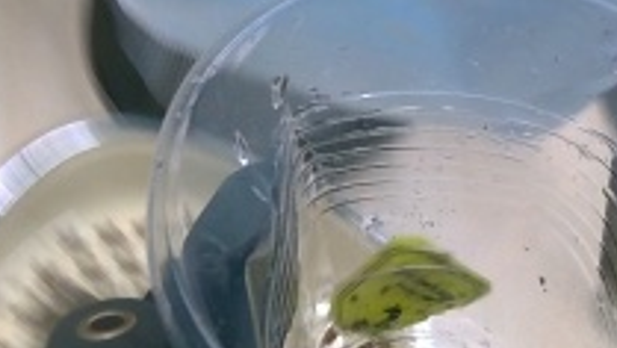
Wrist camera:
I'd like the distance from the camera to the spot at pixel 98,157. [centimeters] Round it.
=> 20
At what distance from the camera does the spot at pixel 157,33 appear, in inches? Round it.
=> 7
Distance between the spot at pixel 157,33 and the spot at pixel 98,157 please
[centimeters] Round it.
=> 4
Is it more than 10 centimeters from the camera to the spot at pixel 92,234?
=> Yes.
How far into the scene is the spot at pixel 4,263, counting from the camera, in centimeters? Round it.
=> 20
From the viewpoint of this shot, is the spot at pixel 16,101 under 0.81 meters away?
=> Yes.
